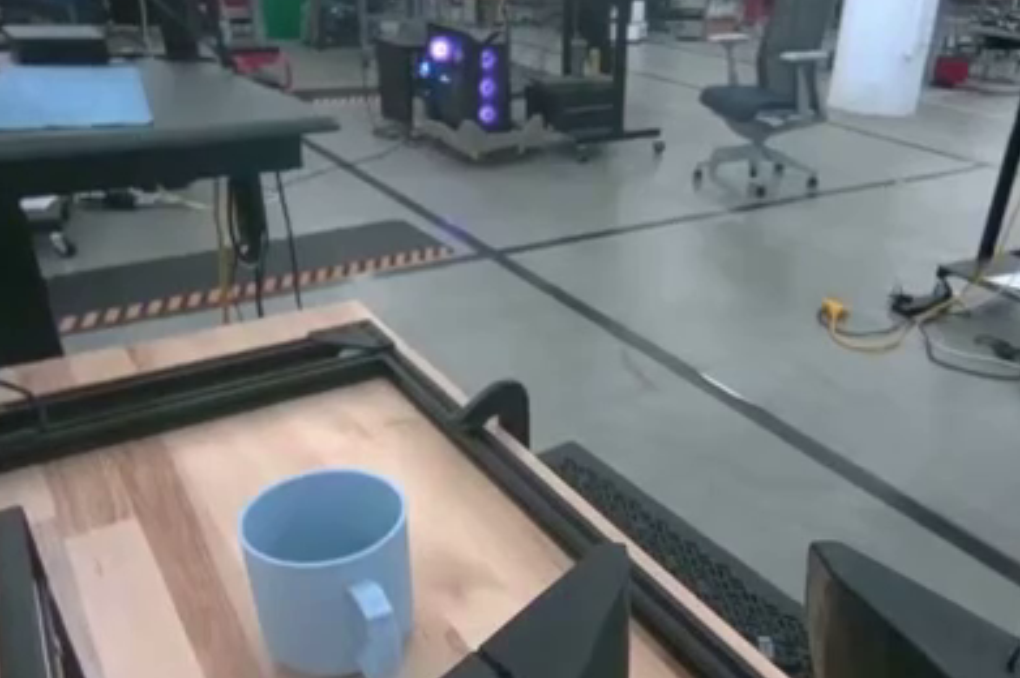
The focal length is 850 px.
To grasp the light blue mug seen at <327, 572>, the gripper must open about 7.9 cm.
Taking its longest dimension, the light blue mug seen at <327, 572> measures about 11.3 cm.
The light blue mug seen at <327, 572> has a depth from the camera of 41.4 cm.
